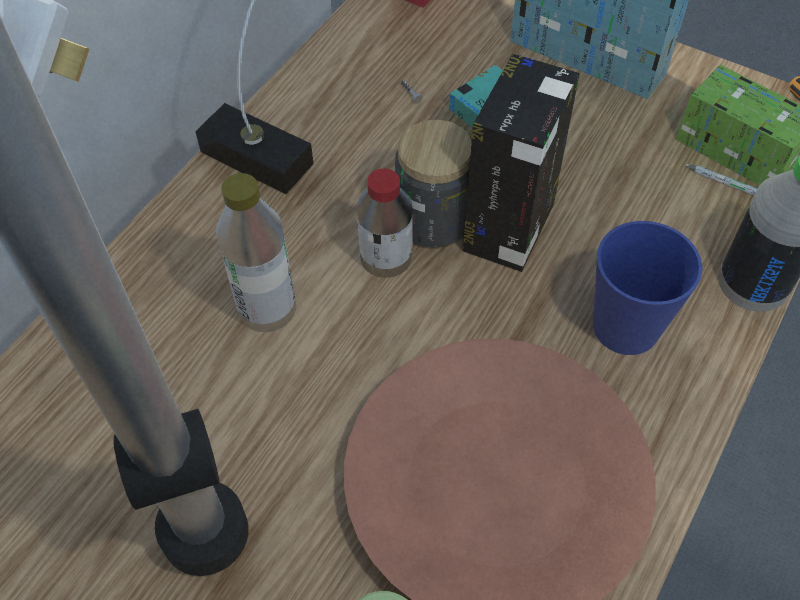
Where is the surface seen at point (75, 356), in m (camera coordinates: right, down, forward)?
(-0.173, 0.030, 0.499)

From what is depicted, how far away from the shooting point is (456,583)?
0.756 meters

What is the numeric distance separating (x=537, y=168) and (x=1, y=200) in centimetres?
52.0

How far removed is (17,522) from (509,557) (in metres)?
0.418

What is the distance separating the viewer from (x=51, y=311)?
0.460 m

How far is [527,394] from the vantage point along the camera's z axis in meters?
0.856

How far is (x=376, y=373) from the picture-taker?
0.879 meters

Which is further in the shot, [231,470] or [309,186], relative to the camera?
[309,186]

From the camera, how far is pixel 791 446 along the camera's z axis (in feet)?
6.092

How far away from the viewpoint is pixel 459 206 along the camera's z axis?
2.993ft

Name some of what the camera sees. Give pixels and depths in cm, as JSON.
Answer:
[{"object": "bottle", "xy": [385, 225], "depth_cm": 87.3}]

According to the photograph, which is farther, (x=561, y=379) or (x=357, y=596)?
(x=561, y=379)

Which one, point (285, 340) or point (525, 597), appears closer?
point (525, 597)

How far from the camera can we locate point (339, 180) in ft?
3.323

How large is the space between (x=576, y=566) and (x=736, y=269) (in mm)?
328

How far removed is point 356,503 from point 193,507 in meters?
0.147

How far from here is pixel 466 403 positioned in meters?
0.855

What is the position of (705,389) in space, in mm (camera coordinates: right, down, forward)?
(282, 83, 866)
